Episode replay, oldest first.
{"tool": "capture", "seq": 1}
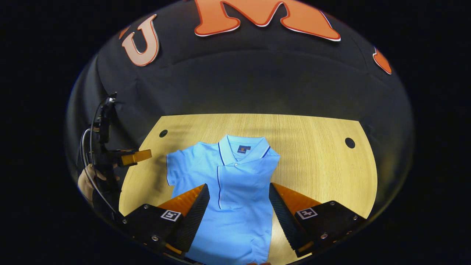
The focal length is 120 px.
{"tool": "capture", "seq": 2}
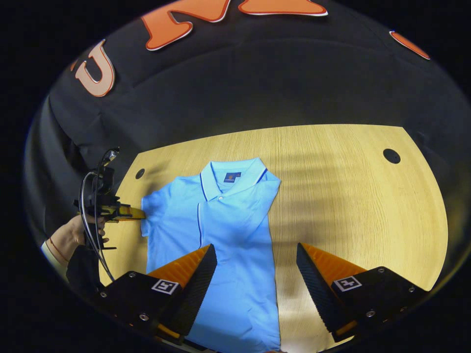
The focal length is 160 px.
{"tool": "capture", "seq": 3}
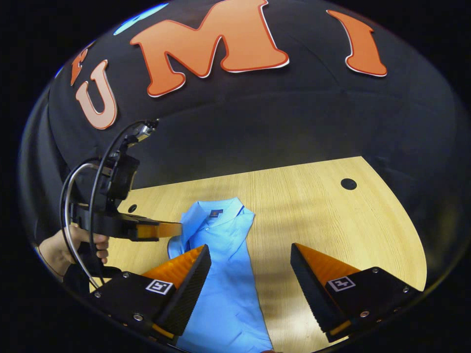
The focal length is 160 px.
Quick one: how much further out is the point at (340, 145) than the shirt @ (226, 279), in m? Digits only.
0.18
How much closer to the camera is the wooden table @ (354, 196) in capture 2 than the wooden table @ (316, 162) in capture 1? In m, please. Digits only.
0.06
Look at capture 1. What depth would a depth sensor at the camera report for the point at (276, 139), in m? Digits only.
0.40
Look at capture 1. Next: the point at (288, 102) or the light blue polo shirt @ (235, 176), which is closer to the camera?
light blue polo shirt @ (235, 176)
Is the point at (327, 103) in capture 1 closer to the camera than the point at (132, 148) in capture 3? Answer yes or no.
yes
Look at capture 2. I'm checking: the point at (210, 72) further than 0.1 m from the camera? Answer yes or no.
yes
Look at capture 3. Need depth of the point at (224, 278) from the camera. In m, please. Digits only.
0.26
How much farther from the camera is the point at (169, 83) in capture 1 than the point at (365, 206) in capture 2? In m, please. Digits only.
0.14
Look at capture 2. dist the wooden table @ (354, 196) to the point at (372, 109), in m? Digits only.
0.30
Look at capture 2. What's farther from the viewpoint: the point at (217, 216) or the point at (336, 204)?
point at (217, 216)
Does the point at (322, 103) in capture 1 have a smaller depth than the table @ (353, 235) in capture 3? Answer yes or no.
no
